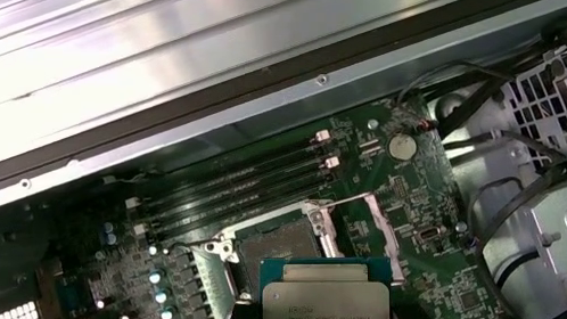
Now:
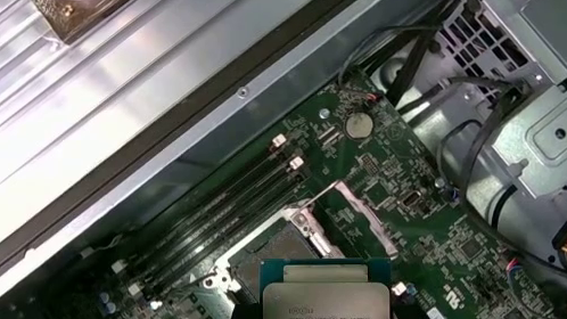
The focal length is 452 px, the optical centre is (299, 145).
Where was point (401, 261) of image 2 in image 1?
[399, 289]
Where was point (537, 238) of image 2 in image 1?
[535, 312]
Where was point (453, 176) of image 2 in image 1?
[476, 225]
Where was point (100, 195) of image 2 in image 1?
[156, 131]
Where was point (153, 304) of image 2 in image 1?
[151, 249]
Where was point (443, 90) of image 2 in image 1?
[492, 140]
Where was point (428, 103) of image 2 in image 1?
[473, 147]
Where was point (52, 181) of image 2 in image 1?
[94, 102]
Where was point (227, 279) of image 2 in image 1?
[228, 249]
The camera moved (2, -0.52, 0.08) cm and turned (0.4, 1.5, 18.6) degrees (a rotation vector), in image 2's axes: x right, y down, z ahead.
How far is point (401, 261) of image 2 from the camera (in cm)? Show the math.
In image 1: (399, 289)
Lens distortion: small
Without the rotation = (399, 289) rotated by (-0.4, -1.5, -18.6) degrees = (428, 254)
Disparity in x = 428 − 401 = 27 px
Pixels from centre = 428 − 299 = 129 px
Depth = (focal length × move right − pixels from centre × move ahead) / disparity = (452 × 2 − 129 × 0.08) / 27 = (904 − 10.32) / 27 = 893.68 / 27 = 33.1 cm
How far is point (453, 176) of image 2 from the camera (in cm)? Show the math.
In image 1: (476, 225)
Lens distortion: small
Without the rotation = (476, 225) rotated by (-0.4, -1.5, -18.6) degrees = (479, 169)
Disparity in x = 479 − 453 = 26 px
Pixels from centre = 479 − 299 = 180 px
Depth = (focal length × move right − pixels from centre × move ahead) / disparity = (452 × 2 − 180 × 0.08) / 26 = (904 − 14.4) / 26 = 889.6 / 26 = 34.2 cm
